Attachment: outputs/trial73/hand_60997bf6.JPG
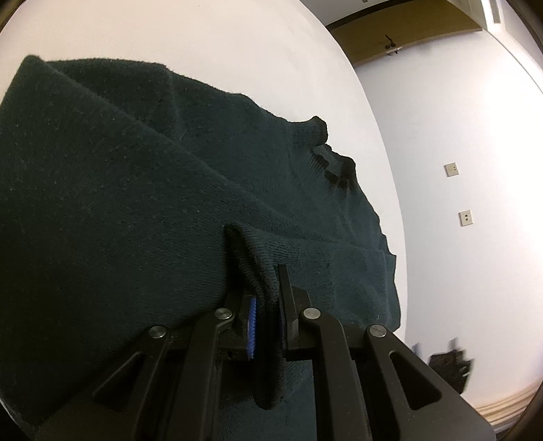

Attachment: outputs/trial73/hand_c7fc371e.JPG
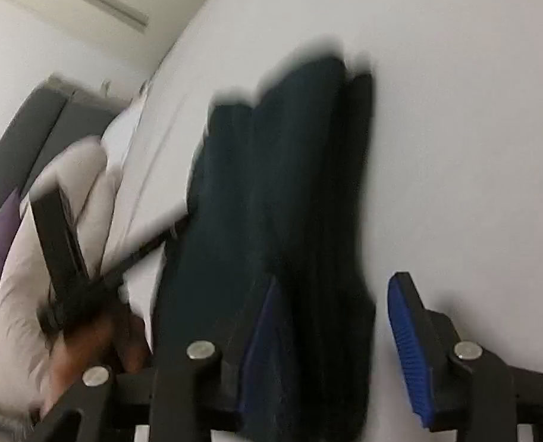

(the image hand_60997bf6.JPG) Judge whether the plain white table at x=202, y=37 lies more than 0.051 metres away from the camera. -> Yes.
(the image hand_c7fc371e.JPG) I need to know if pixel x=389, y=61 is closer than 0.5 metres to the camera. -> Yes.
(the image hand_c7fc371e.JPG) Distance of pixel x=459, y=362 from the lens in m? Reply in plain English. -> Roughly 0.070 metres from the viewpoint.
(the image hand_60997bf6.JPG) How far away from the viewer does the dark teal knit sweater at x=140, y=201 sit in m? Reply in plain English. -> Close to 0.069 metres.
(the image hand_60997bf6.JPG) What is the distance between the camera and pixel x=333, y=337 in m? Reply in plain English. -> 0.064 metres, roughly.
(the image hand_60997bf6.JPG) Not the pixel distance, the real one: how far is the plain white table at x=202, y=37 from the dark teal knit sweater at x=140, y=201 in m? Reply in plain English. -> Straight line: 0.144 metres.
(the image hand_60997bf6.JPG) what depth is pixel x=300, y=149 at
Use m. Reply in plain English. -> It's about 0.176 metres away.
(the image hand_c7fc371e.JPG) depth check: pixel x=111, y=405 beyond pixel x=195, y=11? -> No.
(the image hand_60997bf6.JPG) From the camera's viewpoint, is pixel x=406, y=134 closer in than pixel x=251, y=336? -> No.
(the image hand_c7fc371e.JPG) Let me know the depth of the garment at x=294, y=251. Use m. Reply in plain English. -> Around 0.166 metres.
